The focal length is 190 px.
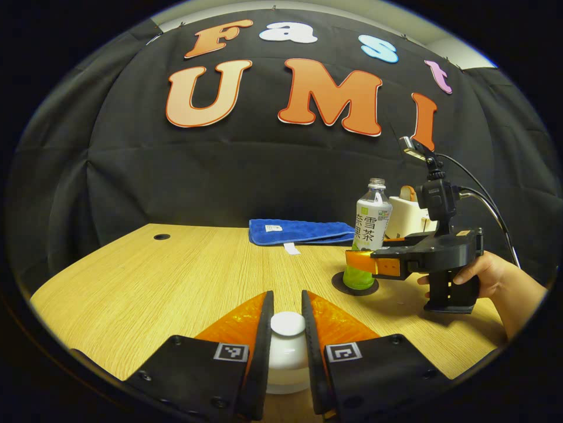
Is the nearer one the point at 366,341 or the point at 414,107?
the point at 366,341

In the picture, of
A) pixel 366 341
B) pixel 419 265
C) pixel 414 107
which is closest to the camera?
pixel 366 341

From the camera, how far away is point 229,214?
63.8cm

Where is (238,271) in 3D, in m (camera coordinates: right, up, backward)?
(-0.092, -0.144, -0.372)

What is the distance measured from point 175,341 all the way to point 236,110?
0.655 meters

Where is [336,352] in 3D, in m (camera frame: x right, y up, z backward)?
(0.026, -0.075, -0.061)

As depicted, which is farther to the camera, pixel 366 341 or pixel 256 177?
pixel 256 177

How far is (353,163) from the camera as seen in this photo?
57.7cm

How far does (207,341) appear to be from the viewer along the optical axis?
6.7 cm

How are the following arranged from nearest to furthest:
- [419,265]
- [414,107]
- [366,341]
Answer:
[366,341]
[419,265]
[414,107]

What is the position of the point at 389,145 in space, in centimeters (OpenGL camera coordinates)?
(37.4, 26.1, -54.1)

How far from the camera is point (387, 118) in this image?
507 millimetres

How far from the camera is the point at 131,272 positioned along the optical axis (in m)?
0.280

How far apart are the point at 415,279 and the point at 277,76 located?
780 mm

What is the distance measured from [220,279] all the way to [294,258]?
0.195 m

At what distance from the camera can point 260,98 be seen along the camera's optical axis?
513 millimetres

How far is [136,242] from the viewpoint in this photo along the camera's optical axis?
44.0 cm

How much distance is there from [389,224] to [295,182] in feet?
1.182

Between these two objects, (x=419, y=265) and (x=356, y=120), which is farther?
(x=356, y=120)

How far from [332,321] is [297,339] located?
1.05 inches

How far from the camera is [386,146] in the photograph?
54.3 cm

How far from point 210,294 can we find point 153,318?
0.386ft

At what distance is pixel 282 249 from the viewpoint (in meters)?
0.508
